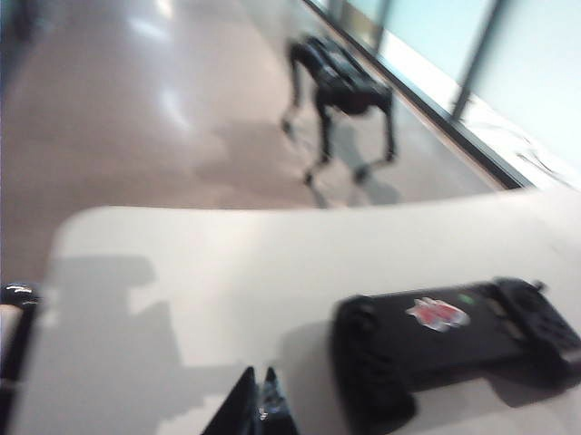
The image puts the robot dog at [338, 87] at a depth of 56 in.
In the real scene, the robot dog at [338, 87] and the point at [85, 177] are separated by 38 in, point to point.
distance from the point at [123, 134] to the point at [4, 401] is roughly 65 in
Out of the point at [515, 219] and the point at [123, 134], closest to the camera is the point at [515, 219].
